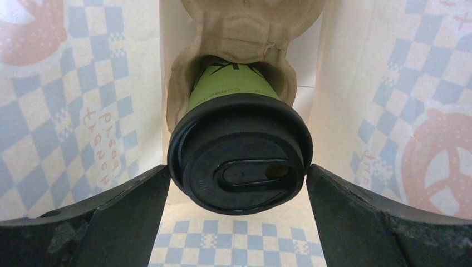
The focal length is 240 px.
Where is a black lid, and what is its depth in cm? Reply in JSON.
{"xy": [240, 155], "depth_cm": 12.3}
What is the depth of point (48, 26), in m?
0.111
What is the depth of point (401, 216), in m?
0.067
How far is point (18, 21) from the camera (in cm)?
9.6
